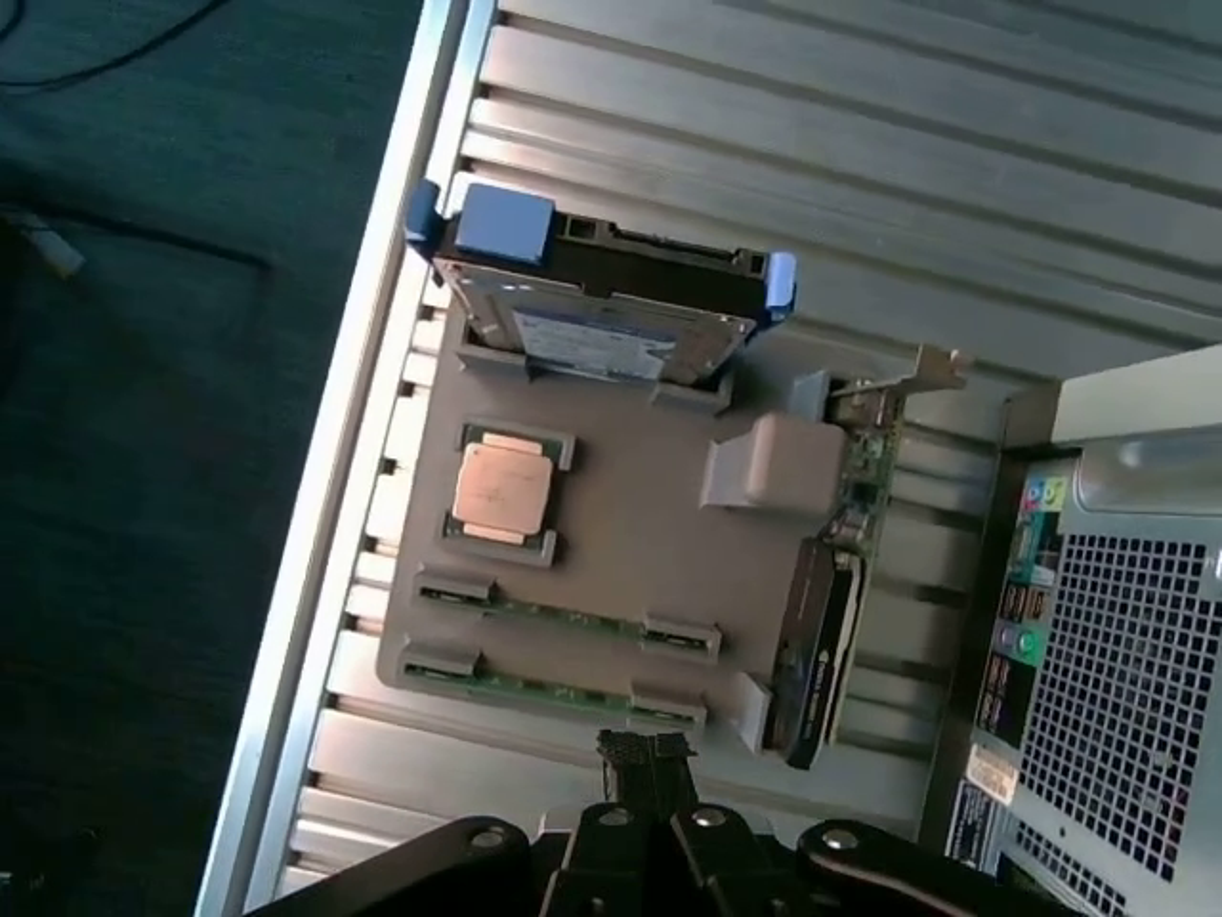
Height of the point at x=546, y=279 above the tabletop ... 0.16 m.
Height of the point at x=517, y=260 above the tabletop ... 0.16 m.
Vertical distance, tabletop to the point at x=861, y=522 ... 0.08 m.
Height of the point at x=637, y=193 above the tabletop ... 0.00 m.
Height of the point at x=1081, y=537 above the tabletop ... 0.07 m.
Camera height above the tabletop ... 0.38 m.
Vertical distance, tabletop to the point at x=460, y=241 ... 0.16 m.
